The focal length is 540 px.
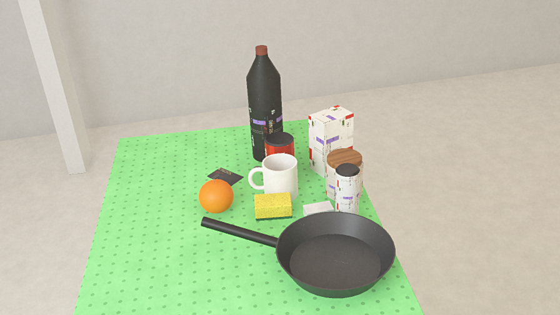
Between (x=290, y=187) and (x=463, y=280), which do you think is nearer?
(x=290, y=187)

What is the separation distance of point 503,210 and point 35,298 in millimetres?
2143

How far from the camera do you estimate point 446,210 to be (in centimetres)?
263.7

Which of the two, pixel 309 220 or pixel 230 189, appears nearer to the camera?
pixel 309 220

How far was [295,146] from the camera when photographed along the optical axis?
5.057ft

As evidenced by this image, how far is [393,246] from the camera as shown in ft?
3.57

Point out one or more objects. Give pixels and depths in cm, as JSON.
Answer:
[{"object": "pan", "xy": [326, 251], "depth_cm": 114.6}, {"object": "box", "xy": [329, 135], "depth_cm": 133.8}, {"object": "card", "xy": [225, 176], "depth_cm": 142.2}, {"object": "mug", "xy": [278, 178], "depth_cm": 127.2}]

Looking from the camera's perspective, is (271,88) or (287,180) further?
(271,88)

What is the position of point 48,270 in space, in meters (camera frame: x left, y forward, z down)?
(1.024, 2.404, 0.499)

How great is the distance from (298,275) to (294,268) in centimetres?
2.4

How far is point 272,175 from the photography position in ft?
4.17

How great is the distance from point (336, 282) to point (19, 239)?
2056 mm

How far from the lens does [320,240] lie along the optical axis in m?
1.18

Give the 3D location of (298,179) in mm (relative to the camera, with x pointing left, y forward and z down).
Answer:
(-47, 1397, 55)

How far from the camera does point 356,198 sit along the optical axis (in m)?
1.20

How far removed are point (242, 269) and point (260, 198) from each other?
20.3 centimetres

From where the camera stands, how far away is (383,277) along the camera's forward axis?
107.7cm

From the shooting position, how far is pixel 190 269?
3.689ft
